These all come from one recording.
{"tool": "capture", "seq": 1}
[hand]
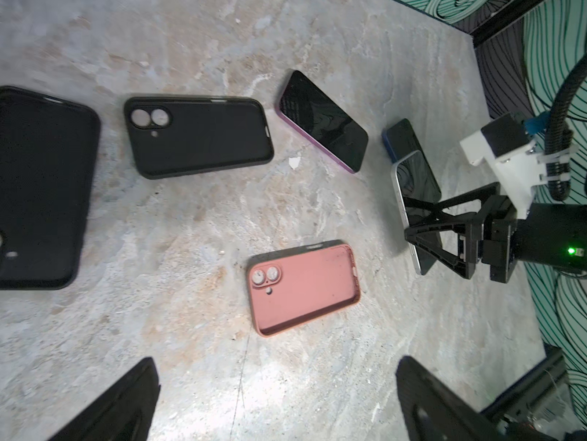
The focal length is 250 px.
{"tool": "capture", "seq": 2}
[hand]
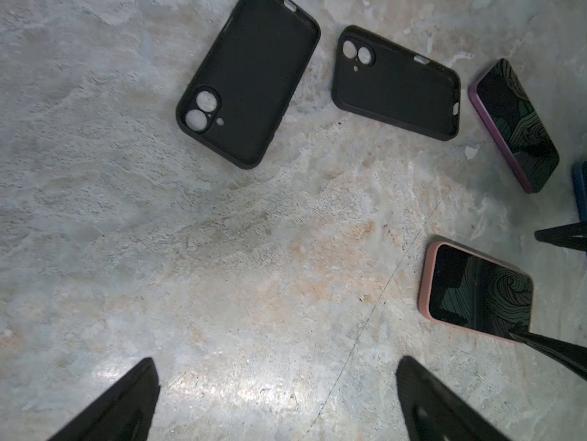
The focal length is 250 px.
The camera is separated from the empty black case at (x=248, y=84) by 213 mm.
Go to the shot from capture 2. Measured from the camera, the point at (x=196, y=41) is 203 mm away.
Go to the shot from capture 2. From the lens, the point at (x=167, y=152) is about 188 mm away.
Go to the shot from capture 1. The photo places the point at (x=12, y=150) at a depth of 183 mm.
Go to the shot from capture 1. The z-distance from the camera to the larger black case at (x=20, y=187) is 181 mm.
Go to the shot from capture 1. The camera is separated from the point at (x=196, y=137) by 260 mm.
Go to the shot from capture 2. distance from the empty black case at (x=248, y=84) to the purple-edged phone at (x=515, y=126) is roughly 318 mm
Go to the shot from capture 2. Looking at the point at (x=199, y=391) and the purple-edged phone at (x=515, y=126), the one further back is the purple-edged phone at (x=515, y=126).
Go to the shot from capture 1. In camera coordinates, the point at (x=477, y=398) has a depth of 428 mm.
